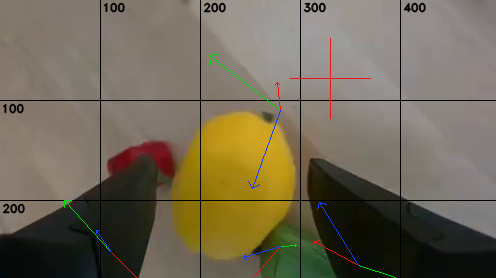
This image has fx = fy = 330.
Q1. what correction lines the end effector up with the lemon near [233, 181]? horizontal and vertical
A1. 0.0 cm to the left, then 1.4 cm down

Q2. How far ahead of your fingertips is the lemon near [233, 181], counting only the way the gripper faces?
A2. 1.4 cm

